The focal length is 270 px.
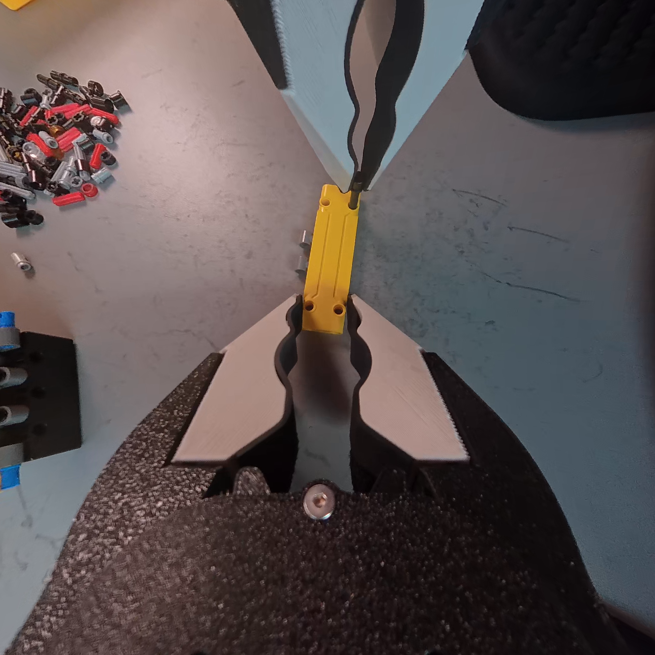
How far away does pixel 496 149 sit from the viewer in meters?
0.181

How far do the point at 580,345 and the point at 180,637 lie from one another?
0.665ft

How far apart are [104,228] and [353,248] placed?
0.487 ft

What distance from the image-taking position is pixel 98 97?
180 millimetres

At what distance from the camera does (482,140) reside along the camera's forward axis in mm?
182

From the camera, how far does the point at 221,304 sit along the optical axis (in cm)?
15.5

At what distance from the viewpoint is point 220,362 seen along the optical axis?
0.091m

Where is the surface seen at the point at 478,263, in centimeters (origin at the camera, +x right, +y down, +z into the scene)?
(9.0, -3.8, 16.4)

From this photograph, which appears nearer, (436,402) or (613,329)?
(436,402)

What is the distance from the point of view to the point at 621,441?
0.471 feet

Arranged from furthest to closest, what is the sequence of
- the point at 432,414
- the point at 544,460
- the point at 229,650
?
the point at 544,460, the point at 432,414, the point at 229,650

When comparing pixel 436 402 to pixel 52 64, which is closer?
pixel 436 402

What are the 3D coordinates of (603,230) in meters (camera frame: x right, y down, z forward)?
(0.171, -0.060, 0.170)

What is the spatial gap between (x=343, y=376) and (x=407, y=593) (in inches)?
4.26

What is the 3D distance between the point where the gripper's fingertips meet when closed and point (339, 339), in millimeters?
22

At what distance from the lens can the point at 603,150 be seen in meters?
0.182

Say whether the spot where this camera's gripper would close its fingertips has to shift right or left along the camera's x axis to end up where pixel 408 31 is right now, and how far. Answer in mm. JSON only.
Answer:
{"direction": "right", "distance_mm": 26}

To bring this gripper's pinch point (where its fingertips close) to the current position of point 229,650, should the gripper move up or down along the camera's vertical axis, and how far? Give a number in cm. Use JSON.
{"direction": "down", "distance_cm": 5.7}

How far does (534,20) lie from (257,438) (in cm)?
29.5

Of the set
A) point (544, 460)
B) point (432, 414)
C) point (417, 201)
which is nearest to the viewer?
point (432, 414)

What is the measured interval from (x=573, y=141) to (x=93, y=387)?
12.93 inches

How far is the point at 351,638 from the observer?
38 millimetres

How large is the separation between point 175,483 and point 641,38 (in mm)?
340

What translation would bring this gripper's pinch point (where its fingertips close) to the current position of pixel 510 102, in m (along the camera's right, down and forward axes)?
(0.122, -0.136, 0.031)

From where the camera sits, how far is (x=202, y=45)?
0.636 feet

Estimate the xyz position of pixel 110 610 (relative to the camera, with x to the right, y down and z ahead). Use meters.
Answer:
(-0.031, 0.041, 0.040)

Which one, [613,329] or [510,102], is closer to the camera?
[613,329]
